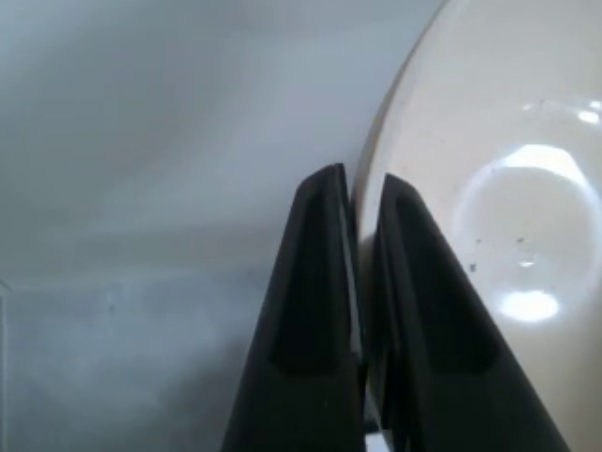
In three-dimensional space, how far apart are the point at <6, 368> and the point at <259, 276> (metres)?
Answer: 0.341 m
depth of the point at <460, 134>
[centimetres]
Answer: 14.9 cm
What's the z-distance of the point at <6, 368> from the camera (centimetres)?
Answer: 76.3 cm
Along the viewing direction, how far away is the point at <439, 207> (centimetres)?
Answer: 15.6 cm
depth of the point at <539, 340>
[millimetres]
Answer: 163 mm
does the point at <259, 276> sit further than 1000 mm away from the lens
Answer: no
